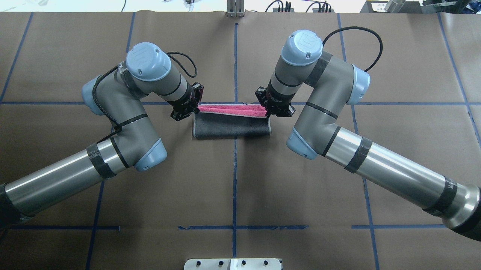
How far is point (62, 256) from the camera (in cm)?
72.2
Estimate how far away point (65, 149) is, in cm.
82.9
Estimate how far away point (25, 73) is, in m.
0.931
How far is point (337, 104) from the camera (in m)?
0.552
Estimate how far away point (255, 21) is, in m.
1.025
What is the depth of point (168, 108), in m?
0.890
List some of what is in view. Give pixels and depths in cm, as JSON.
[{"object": "aluminium frame post", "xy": [235, 8], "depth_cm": 98.9}, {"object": "small metal cup", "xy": [392, 6], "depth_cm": 108.1}]
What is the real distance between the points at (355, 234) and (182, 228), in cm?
49.7
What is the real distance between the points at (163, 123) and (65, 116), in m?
0.328
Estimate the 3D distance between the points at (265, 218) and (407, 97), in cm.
64.4
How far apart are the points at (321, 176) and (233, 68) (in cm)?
47.6
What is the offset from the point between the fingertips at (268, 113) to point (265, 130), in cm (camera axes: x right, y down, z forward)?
-0.9, 5.4, 0.6
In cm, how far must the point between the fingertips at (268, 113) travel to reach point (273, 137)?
8.0
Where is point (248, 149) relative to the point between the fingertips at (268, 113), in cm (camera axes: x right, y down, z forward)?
-6.2, 11.3, 0.1
